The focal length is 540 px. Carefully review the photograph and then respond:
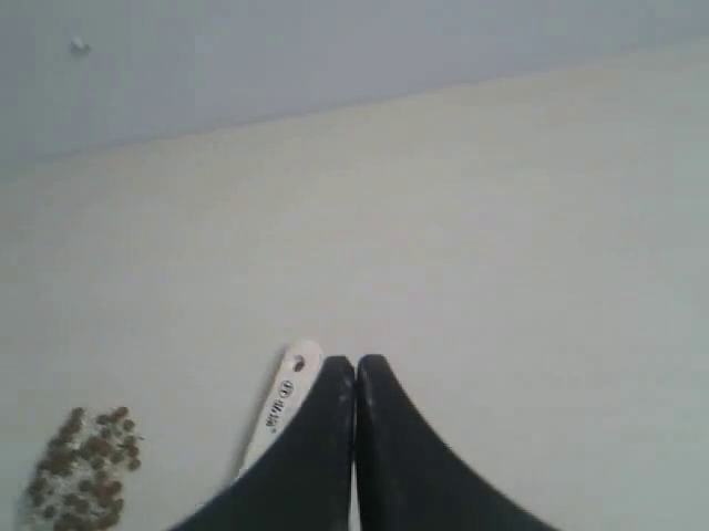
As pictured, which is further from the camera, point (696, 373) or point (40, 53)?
point (40, 53)

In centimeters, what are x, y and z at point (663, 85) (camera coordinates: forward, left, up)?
(48.1, -27.1, 13.8)

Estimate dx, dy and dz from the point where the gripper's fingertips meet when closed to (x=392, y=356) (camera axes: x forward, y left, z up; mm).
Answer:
(252, -26, -43)

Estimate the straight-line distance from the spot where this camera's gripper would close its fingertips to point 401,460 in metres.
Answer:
0.04

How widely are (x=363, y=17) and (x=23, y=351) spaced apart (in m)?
0.43

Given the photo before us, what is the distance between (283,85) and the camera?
0.59 meters

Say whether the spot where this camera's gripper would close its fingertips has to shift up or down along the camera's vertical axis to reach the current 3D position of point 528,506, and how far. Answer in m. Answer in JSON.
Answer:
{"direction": "down", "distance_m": 0.104}

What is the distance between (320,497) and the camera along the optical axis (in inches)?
2.66

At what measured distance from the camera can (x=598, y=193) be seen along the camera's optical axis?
0.42m

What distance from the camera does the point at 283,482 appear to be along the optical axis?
71 mm

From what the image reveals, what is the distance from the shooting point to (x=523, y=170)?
0.46 metres

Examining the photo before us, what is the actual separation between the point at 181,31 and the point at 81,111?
7.15 inches

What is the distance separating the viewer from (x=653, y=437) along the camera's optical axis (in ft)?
0.96

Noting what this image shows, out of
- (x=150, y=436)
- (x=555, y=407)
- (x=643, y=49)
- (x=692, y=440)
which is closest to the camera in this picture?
(x=692, y=440)

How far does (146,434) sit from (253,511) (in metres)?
0.36

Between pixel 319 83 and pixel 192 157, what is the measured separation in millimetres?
168

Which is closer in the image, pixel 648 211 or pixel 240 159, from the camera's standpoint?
pixel 648 211

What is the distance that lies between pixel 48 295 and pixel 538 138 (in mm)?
478

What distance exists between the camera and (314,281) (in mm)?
441

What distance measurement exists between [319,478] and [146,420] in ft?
1.20

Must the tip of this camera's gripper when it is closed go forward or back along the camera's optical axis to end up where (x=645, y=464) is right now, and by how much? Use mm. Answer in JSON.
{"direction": "forward", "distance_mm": 166}

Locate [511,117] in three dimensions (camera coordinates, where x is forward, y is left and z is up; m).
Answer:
(0.509, -0.147, 0.118)

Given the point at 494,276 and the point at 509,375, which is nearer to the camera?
the point at 509,375

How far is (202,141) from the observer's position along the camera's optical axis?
0.64 meters

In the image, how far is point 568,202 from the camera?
1.379ft

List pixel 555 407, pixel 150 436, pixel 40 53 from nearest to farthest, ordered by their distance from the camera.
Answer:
pixel 555 407, pixel 150 436, pixel 40 53

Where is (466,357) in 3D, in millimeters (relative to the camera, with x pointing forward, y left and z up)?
(356, -74, -74)
